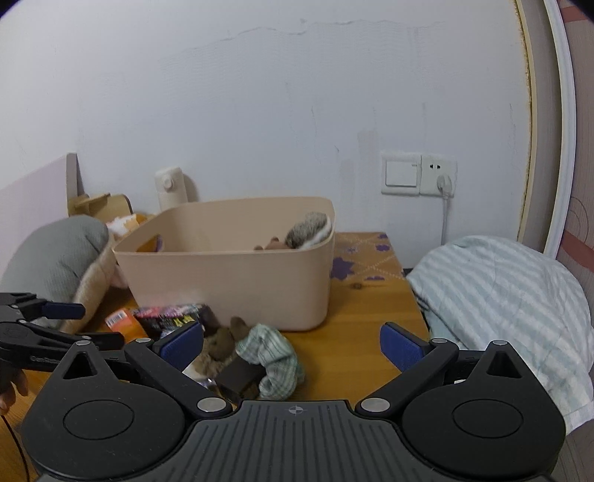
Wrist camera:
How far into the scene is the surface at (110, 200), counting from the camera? 56.1 cm
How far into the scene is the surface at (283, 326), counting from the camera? 32.1 cm
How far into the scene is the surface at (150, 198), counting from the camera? 60.9 cm
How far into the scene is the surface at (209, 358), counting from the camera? 26.3 cm
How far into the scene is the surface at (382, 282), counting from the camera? 41.8 cm
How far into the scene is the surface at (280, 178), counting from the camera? 56.3 cm
